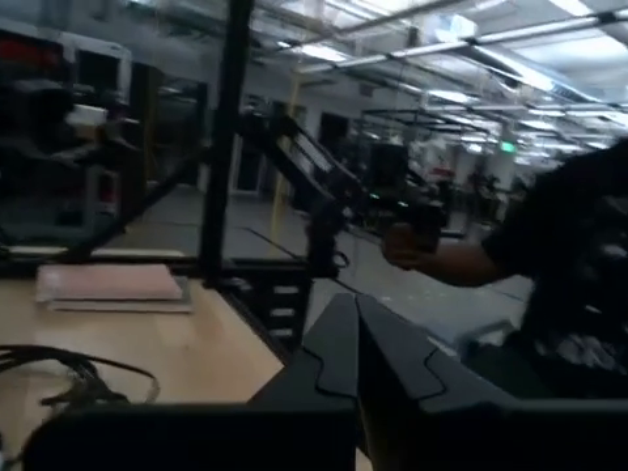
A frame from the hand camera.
### What's the distance to point (242, 63) from the camera position?
67.7cm

### What's the distance to point (313, 110) from the camera position?
438.1cm

### What's the distance to point (46, 62) from the camera position?
310.1cm

### What's the distance to point (486, 244) from the camera position?
83.7cm

### What's the distance to point (292, 335) from the camera position?
81.3cm

